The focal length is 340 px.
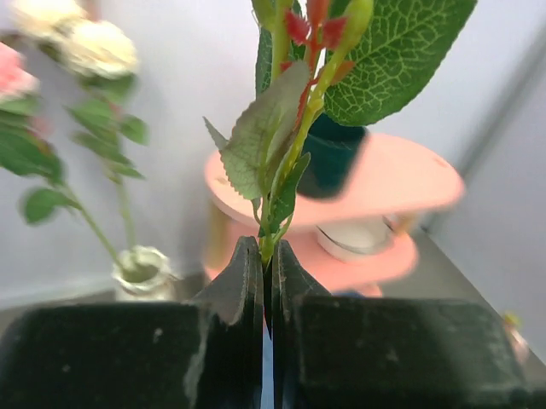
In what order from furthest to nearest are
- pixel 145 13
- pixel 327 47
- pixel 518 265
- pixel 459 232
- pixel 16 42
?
pixel 459 232 → pixel 518 265 → pixel 145 13 → pixel 16 42 → pixel 327 47

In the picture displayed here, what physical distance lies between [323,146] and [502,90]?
62.4 centimetres

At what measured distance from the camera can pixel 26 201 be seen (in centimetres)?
33.7

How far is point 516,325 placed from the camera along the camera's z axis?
78.7cm

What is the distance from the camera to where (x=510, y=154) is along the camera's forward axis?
2.489 ft

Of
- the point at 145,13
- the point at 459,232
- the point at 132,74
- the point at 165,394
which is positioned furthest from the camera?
the point at 459,232

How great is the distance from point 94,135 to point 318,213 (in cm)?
28.8

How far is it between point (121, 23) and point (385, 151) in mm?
424

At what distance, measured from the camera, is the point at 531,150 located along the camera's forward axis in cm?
71.7

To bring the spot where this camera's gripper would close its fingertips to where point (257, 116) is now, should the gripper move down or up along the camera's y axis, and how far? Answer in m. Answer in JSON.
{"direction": "up", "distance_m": 0.042}

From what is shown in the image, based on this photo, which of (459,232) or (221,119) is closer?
(221,119)

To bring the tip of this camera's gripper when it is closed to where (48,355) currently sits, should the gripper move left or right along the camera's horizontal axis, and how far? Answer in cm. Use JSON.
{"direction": "left", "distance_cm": 1.8}

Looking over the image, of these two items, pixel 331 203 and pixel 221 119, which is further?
pixel 221 119

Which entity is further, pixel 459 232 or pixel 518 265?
pixel 459 232

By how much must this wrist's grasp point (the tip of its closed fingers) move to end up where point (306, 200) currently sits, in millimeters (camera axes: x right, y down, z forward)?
(44, -25, 269)

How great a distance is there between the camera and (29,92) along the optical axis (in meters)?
0.309

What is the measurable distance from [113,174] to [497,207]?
83.4cm

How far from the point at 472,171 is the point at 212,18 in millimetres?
734

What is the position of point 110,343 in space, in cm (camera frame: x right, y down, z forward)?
(-1.5, 1.3, 3.1)

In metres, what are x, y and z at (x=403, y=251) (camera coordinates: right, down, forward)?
(0.240, 0.084, 0.619)

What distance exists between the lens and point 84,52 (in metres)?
0.350

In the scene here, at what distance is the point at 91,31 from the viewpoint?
0.348 metres

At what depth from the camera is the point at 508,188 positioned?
0.771 metres

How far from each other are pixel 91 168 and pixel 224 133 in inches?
8.72

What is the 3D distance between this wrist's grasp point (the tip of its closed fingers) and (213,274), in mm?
382

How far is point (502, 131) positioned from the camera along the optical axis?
30.27 inches

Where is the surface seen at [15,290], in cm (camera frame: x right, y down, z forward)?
(-49.3, 16.2, 63.3)
